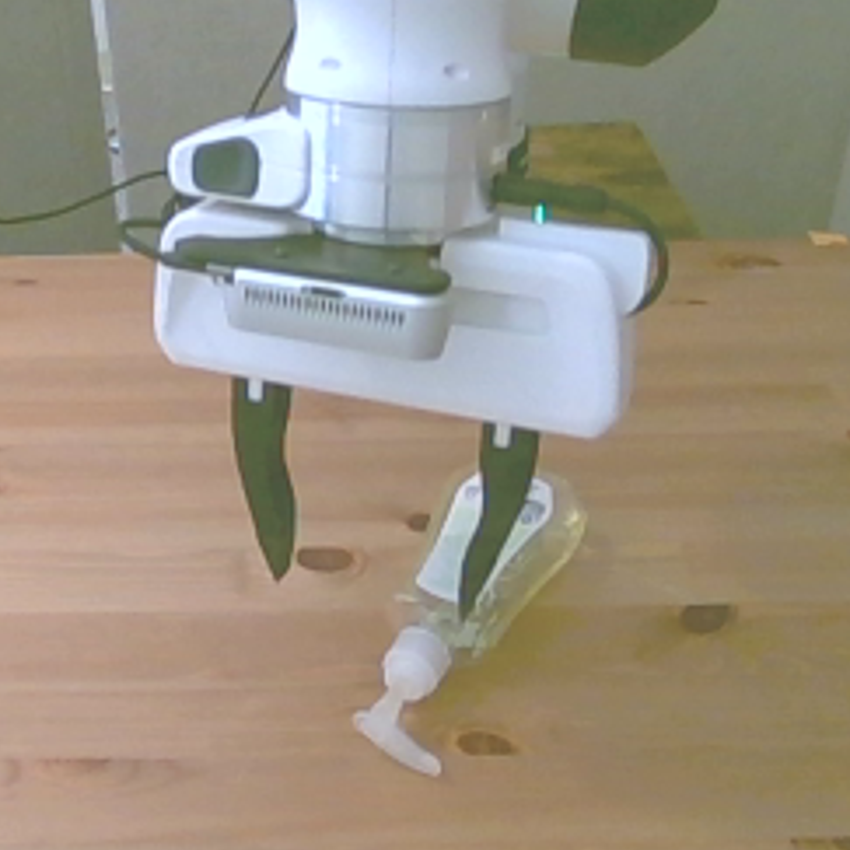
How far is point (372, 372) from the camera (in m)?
0.558
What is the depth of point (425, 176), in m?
0.505
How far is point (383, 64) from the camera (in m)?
0.493
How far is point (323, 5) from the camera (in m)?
0.497
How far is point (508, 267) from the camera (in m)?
0.520
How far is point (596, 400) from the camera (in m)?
0.522
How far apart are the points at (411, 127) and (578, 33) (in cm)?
11.4
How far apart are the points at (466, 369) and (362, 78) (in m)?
0.123
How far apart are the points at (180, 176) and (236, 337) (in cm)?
7.4
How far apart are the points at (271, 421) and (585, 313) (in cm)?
14.9
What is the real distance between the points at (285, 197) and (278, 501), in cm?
15.4
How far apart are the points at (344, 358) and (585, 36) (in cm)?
16.6
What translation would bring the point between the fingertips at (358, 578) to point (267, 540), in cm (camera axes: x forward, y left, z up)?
0.1, 4.1, 1.7
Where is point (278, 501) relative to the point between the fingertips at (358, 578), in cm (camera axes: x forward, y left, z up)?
0.1, 3.6, 3.4
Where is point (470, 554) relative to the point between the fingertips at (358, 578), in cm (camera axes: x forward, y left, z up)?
-4.0, -4.4, 1.7
